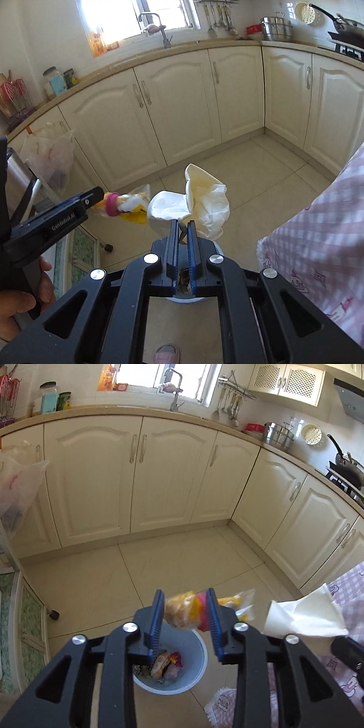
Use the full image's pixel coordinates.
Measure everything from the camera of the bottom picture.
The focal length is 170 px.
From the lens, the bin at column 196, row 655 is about 476 millimeters away.
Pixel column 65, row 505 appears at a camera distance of 679 millimeters.
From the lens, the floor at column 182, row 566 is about 1044 millimeters away.
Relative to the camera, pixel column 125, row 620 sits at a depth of 713 millimeters.
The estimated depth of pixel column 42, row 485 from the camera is 542 millimeters.
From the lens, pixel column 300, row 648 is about 53 millimeters away.
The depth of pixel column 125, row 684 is 45 millimeters.
